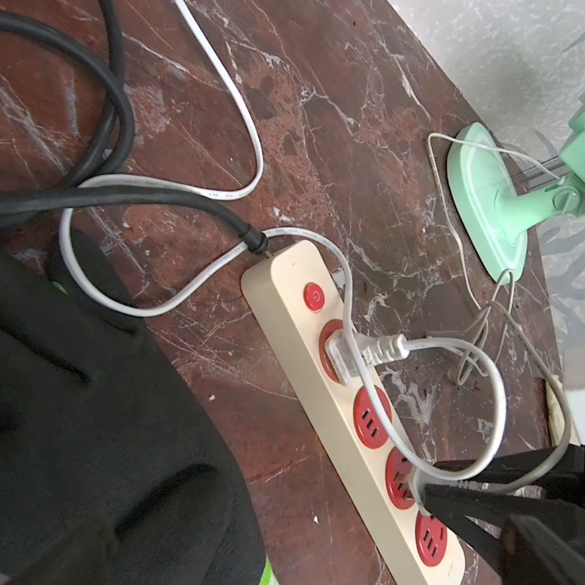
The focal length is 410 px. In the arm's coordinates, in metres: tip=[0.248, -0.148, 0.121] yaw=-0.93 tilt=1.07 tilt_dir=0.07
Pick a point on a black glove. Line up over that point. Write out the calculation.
Black glove: pixel (75, 431)
Going straight down, the gripper lands at: (126, 512)
Error right in the image ~ -0.026 m
Error up in the image ~ 0.027 m
Image right, in the arm's axes = (cos(yaw), sin(yaw)) = (cos(-0.93), sin(-0.93)) = (0.598, -0.802)
Image up, in the arm's axes = (-sin(yaw), cos(yaw)) = (0.802, 0.598)
Move = error right * image right + error up * image up = -0.026 * (0.598, -0.802) + 0.027 * (0.802, 0.598) = (0.006, 0.037) m
Target = tip + move = (0.248, -0.148) + (0.006, 0.037) = (0.254, -0.111) m
Distance to move = sqrt(0.006**2 + 0.037**2) = 0.037 m
Lined up already (within 0.02 m)? 0.037 >= 0.02, so no
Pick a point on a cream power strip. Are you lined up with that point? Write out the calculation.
Cream power strip: pixel (288, 285)
Going straight down, the gripper lands at: (126, 512)
Error right in the image ~ 0.067 m
Error up in the image ~ 0.106 m
Image right, in the arm's axes = (cos(yaw), sin(yaw)) = (cos(-0.93), sin(-0.93)) = (0.598, -0.802)
Image up, in the arm's axes = (-sin(yaw), cos(yaw)) = (0.802, 0.598)
Move = error right * image right + error up * image up = 0.067 * (0.598, -0.802) + 0.106 * (0.802, 0.598) = (0.125, 0.010) m
Target = tip + move = (0.248, -0.148) + (0.125, 0.010) = (0.373, -0.138) m
Distance to move = sqrt(0.125**2 + 0.010**2) = 0.125 m
Lined up (within 0.02 m)? 0.125 >= 0.02, so no
